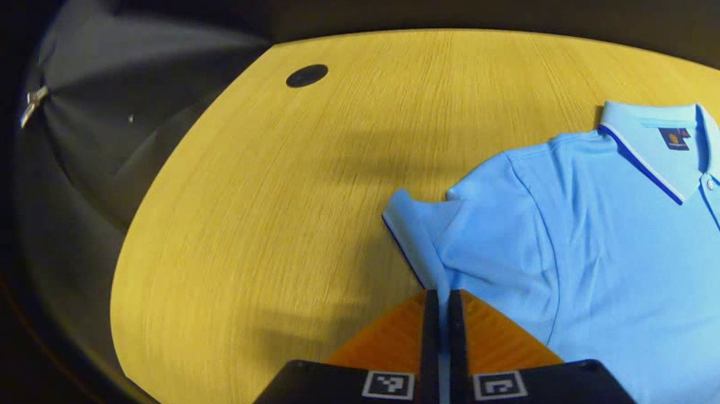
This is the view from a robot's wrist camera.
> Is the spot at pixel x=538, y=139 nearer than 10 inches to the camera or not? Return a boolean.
true
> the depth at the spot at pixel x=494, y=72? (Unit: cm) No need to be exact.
25
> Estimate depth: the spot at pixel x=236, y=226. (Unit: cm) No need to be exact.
22
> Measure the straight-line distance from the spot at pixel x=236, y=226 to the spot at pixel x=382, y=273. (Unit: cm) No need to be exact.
13
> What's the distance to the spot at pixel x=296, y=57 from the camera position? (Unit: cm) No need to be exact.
35
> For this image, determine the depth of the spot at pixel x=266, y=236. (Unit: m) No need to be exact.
0.21
